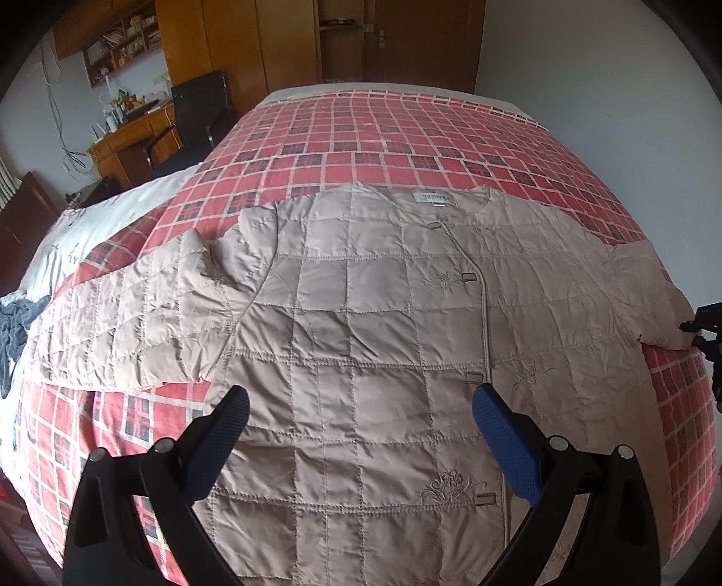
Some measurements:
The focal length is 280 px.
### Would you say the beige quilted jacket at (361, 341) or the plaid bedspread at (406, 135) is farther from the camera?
The plaid bedspread.

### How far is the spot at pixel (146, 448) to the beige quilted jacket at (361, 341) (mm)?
About 231 mm.

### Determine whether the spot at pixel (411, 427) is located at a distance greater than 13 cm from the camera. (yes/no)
Yes.

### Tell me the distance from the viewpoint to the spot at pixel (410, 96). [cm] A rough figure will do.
About 63 cm.

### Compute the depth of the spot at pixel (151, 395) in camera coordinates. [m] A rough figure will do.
About 0.20 m.

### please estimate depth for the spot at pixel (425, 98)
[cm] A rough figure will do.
About 63 cm.

